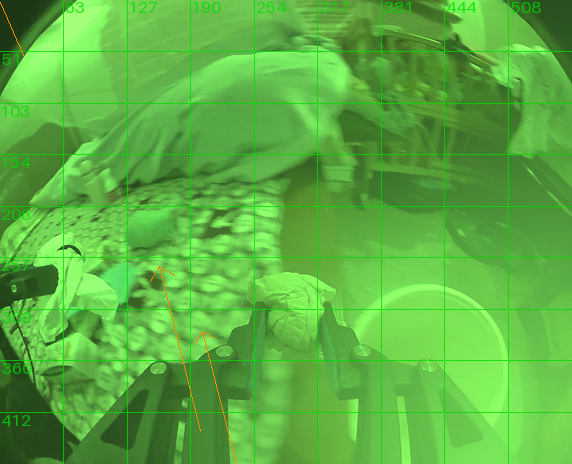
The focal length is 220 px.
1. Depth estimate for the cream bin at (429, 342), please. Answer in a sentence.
The cream bin at (429, 342) is at a depth of 33.6 centimeters.
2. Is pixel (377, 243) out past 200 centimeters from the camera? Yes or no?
No.
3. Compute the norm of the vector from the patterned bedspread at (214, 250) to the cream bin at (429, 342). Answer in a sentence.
Going straight from the patterned bedspread at (214, 250) to the cream bin at (429, 342) covers 41.1 centimeters.
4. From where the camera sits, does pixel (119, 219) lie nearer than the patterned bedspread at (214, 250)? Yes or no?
No.
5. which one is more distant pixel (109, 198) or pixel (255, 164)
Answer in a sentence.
Between pixel (255, 164) and pixel (109, 198), the one that lies farther from the camera is pixel (109, 198).
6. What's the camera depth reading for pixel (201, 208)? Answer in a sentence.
Relative to the camera, pixel (201, 208) sits at a depth of 32.4 centimeters.
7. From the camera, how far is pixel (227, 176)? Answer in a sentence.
Along the camera's viewing axis, pixel (227, 176) is 33.2 centimeters out.
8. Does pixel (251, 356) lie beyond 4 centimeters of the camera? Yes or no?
Yes.
